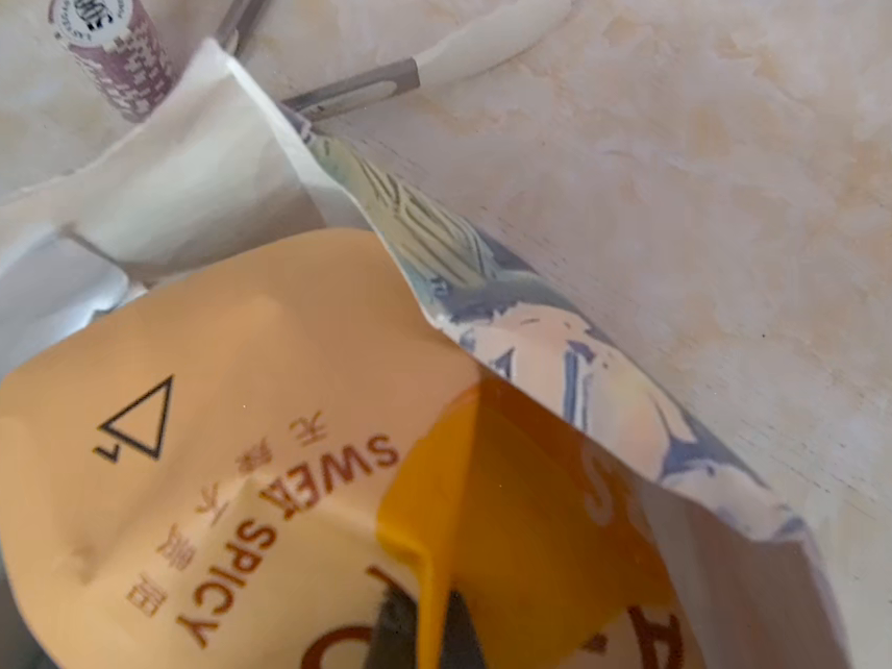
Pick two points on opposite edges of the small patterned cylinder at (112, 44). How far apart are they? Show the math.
Actual span ≈ 3.6 cm
Endpoints: (84, 67), (148, 15)
Span in pixels = √((148 - 84)² + (67 - 15)²) = 82 px
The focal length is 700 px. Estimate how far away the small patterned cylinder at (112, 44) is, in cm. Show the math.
Distance = focal length × actual span / span in pixels = 700 × 3.6 / 82 = 30.7 cm
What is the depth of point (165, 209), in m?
0.14
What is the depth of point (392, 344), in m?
0.11
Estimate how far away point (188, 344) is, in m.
0.11
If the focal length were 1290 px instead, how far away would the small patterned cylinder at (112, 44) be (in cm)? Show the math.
Distance = focal length × actual span / span in pixels = 1290 × 3.6 / 82 = 56.6 cm
